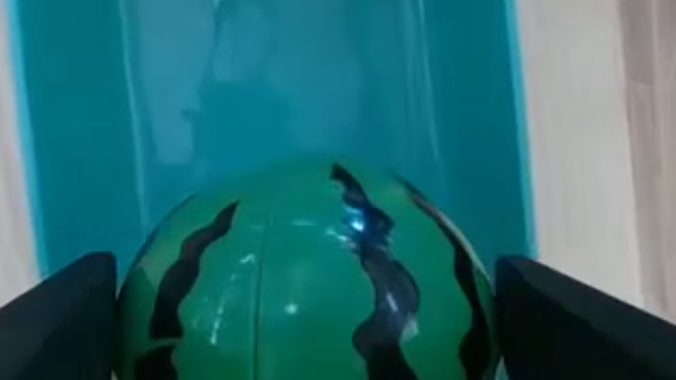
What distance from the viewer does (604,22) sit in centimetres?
20.2

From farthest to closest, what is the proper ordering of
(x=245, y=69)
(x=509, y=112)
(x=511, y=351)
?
(x=245, y=69)
(x=509, y=112)
(x=511, y=351)

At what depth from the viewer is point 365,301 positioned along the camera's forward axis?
0.089 metres

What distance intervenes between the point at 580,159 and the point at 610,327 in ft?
0.417

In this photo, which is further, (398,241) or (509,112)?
(509,112)

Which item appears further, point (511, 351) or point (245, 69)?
point (245, 69)

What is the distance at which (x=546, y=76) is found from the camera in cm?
20.1

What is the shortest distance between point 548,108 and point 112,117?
12.0 centimetres

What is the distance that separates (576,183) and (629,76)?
0.034 m

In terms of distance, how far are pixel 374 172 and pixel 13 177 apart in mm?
121

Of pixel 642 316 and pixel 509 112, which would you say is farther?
pixel 509 112

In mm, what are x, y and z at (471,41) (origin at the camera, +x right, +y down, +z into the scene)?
(33, -37, 178)

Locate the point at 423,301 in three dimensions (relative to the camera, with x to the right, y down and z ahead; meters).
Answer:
(0.011, 0.014, 0.092)

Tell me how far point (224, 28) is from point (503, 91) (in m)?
0.074

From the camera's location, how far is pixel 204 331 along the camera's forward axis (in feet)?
0.283

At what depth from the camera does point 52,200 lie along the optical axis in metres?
0.131

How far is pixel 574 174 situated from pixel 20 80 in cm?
15.0

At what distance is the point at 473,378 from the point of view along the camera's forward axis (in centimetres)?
9.5

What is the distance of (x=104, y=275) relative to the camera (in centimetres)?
9.5

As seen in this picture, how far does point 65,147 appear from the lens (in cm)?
14.1

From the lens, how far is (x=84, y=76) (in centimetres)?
15.5

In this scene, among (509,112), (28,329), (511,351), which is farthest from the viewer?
(509,112)

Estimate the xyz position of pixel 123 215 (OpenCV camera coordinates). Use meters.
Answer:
(-0.056, 0.007, 0.175)
